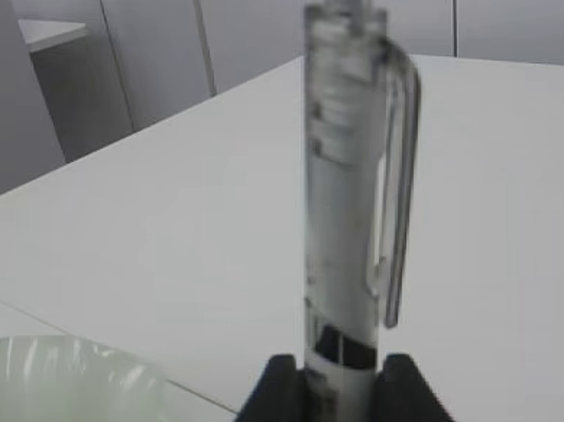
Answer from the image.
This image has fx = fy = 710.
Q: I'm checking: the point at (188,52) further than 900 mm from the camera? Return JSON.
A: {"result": true}
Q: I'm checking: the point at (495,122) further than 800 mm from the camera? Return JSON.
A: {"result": false}
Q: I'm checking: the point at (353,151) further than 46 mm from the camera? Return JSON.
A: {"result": true}
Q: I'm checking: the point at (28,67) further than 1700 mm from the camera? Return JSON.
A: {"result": false}
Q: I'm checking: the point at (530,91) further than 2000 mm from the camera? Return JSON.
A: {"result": false}
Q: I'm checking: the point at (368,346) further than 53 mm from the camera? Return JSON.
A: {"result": true}
